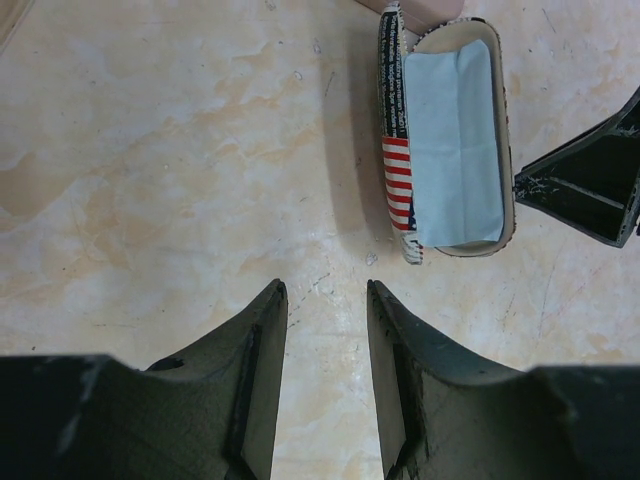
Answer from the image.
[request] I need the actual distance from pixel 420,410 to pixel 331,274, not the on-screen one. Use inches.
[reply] Just about 8 in.
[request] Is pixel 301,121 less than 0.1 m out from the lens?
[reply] no
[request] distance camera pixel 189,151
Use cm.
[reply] Pixel 189,151 sits about 23 cm away.
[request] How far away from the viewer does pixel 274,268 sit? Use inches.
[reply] Approximately 10 in.
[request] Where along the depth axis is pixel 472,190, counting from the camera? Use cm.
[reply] Roughly 26 cm from the viewpoint.
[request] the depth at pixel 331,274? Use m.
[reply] I'd estimate 0.26 m.
